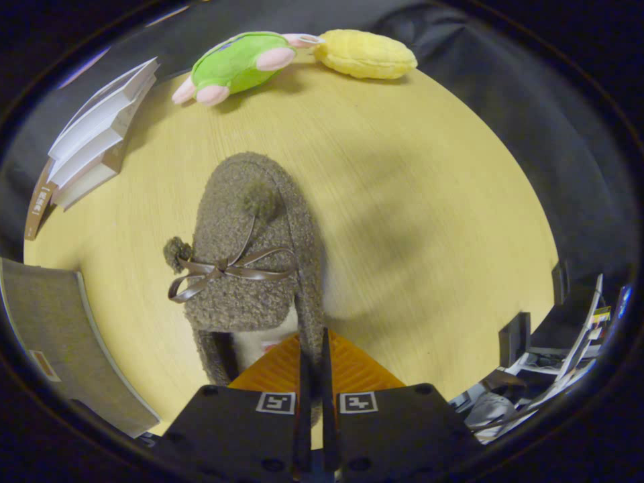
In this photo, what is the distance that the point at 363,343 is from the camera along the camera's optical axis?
0.175 m

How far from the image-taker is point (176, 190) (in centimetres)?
19.3

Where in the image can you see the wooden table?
(422, 201)

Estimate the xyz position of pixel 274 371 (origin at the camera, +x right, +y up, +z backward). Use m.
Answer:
(-0.023, -0.073, -0.089)

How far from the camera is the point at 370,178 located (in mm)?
213

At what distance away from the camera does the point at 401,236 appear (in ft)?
0.662

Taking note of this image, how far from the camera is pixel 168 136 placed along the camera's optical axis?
21.0cm

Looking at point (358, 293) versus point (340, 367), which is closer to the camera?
point (340, 367)

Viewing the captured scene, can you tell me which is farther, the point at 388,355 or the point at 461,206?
the point at 461,206

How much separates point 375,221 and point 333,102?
199 millimetres

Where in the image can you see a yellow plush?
(365, 54)

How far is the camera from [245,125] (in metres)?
0.219

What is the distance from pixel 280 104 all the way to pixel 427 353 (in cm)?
37.6

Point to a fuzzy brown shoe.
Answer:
[247,255]

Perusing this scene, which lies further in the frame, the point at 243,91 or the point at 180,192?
the point at 243,91

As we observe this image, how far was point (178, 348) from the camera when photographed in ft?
0.515

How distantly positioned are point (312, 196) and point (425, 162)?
14.9 cm

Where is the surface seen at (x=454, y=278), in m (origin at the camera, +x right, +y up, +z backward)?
(0.140, -0.043, -0.199)

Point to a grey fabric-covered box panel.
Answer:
(60, 335)

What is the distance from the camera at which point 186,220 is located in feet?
0.613

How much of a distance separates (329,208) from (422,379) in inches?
8.97
